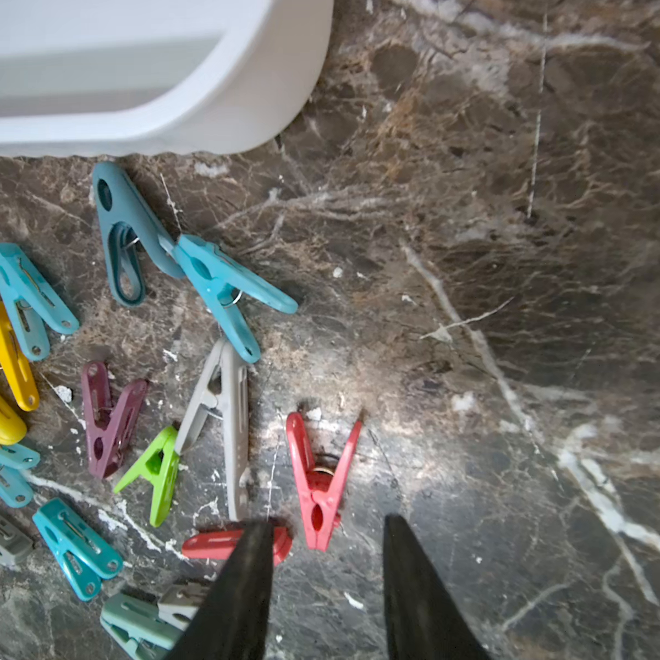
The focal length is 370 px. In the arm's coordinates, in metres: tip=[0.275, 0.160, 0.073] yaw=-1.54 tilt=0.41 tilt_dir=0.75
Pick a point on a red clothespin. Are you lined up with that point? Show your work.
Red clothespin: at (319, 475)
Going straight down, the gripper lands at: (369, 432)
Gap right in the picture ≈ -0.022 m
Gap up in the picture ≈ -0.019 m
Picture right, in the arm's axes = (cos(yaw), sin(yaw)) = (cos(-1.54), sin(-1.54)) = (0.031, -1.000)
Picture up, in the arm's axes = (-sin(yaw), cos(yaw)) = (1.000, 0.031)
Move = gap right · picture right + gap up · picture up = -0.022 · (0.031, -1.000) + (-0.019) · (1.000, 0.031) = (-0.020, 0.021) m
New position = tip + move = (0.275, 0.160) + (-0.020, 0.021) = (0.255, 0.181) m
Length of the move = √((-0.020)² + 0.021²) = 0.029 m
Lined up (within 0.02 m)? 0.029 ≥ 0.02, so no
